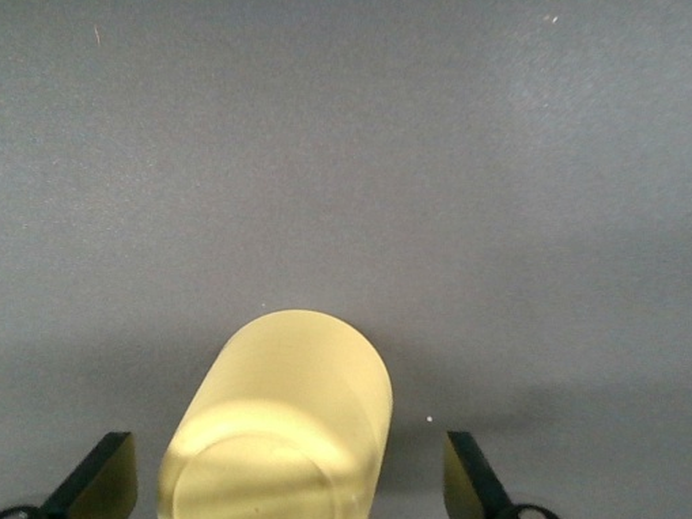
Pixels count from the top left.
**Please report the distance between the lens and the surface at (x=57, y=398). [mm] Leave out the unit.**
218

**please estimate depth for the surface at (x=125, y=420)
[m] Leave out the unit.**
0.218

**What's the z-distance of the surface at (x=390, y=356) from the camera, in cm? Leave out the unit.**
21.4

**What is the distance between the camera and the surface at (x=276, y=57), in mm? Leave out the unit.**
204

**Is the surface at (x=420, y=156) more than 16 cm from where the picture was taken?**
Yes

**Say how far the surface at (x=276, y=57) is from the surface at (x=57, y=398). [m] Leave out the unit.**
0.170

